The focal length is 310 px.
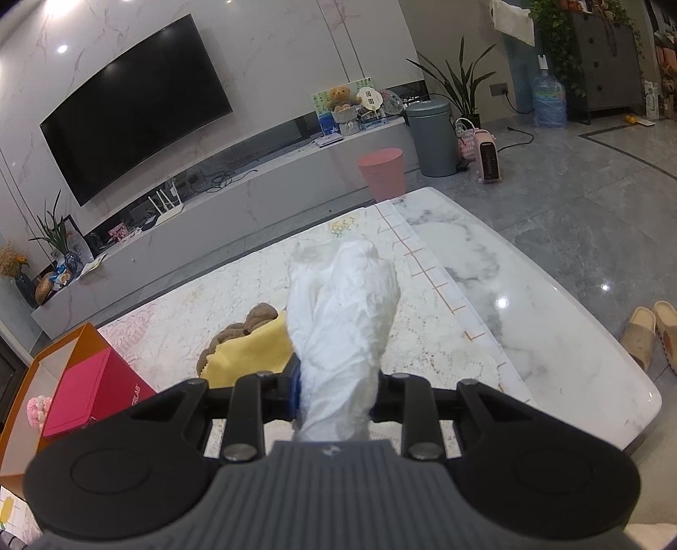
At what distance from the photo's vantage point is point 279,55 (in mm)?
1433

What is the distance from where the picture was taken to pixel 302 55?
57.35 inches

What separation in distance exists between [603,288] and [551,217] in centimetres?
43.2

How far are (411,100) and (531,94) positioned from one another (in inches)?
42.38

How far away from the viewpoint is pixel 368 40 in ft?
4.772

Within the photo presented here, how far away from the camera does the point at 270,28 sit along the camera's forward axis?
1325mm

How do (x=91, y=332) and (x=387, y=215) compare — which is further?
(x=387, y=215)

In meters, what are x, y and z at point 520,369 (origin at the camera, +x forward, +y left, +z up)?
(0.266, -0.180, -0.080)

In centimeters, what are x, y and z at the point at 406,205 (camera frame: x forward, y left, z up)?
(58.4, -13.6, 15.6)

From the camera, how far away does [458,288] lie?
1.240ft

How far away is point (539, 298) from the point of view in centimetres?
32.2

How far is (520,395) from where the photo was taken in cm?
24.7

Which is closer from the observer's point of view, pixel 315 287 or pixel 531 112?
pixel 315 287

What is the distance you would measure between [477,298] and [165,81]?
183.4 centimetres

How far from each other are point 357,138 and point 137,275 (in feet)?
5.123

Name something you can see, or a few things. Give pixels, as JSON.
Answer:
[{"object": "crumpled white tissue wad", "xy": [345, 313]}]

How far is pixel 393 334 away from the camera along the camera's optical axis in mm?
358

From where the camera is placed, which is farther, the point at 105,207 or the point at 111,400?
the point at 105,207
